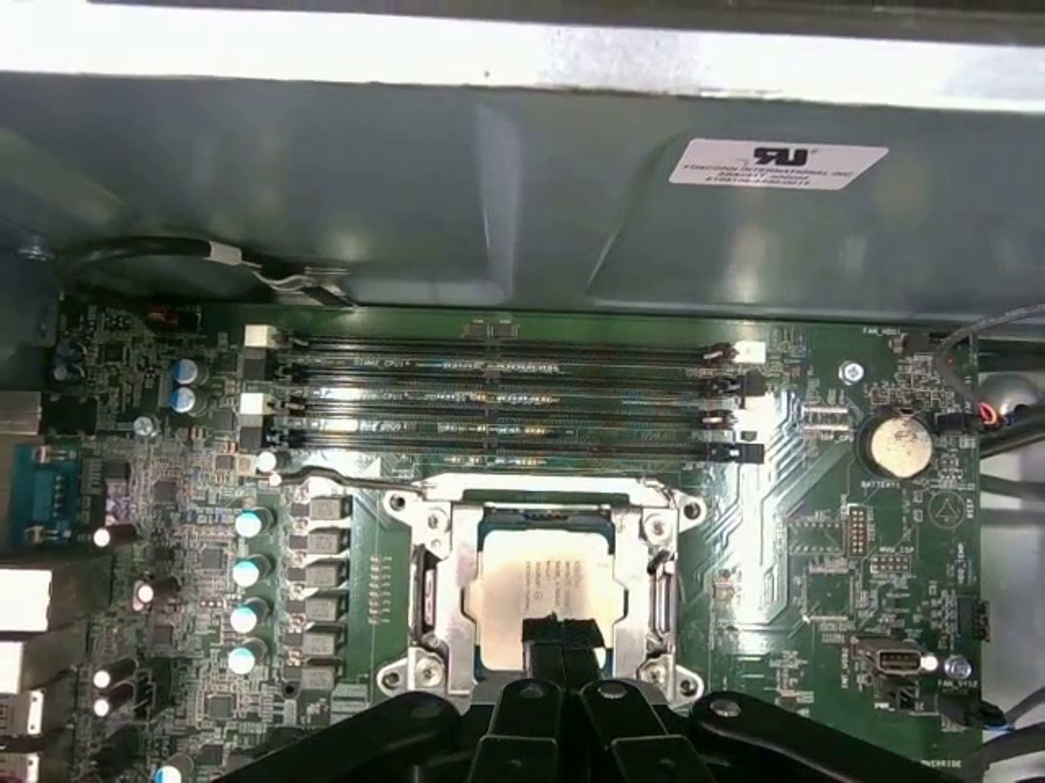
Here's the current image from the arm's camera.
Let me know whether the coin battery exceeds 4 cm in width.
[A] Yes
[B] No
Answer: [B] No
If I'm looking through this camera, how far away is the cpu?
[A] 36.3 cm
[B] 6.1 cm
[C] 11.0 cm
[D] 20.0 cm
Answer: [D] 20.0 cm
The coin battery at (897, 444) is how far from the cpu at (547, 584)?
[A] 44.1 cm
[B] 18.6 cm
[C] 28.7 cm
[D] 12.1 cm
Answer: [D] 12.1 cm
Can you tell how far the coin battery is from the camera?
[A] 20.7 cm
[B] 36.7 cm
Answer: [A] 20.7 cm
